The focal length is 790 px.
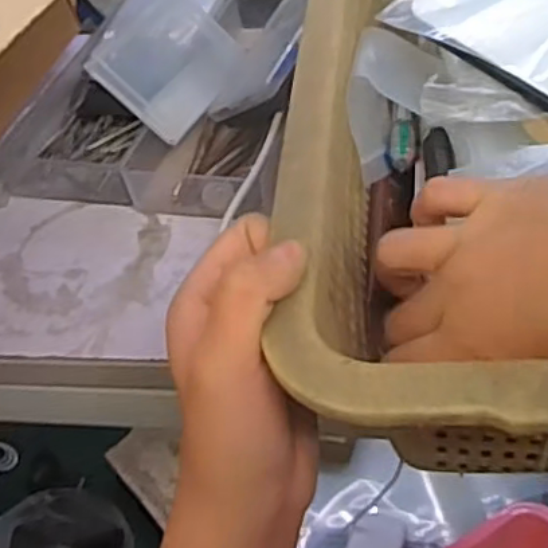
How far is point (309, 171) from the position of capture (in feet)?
0.897

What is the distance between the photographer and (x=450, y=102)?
0.343m

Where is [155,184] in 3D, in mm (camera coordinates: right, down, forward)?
(-64, -49, 434)

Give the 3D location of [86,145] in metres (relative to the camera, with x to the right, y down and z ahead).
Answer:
(-0.109, -0.076, 0.469)

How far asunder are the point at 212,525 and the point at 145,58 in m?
0.286

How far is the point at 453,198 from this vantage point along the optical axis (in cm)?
25.3

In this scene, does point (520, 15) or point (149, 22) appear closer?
point (520, 15)

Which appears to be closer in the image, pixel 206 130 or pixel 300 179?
pixel 300 179

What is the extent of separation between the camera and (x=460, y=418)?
206mm

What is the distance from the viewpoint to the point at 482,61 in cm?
33.9

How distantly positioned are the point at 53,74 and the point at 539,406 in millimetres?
398

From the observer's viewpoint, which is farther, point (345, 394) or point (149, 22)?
point (149, 22)

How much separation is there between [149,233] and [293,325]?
202 millimetres

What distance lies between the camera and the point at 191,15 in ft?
1.616

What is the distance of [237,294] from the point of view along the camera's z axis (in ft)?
0.755

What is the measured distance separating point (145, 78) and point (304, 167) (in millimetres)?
200

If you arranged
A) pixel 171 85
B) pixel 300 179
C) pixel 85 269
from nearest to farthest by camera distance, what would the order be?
pixel 300 179 < pixel 85 269 < pixel 171 85

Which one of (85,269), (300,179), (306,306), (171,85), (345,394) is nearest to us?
(345,394)

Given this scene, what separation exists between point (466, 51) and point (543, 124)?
0.055 m

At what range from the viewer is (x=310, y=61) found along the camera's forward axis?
12.59 inches

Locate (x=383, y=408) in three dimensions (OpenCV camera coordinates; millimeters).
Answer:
(29, 35, 210)

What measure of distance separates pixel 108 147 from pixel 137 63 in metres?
0.052

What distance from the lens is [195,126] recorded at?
0.454 metres
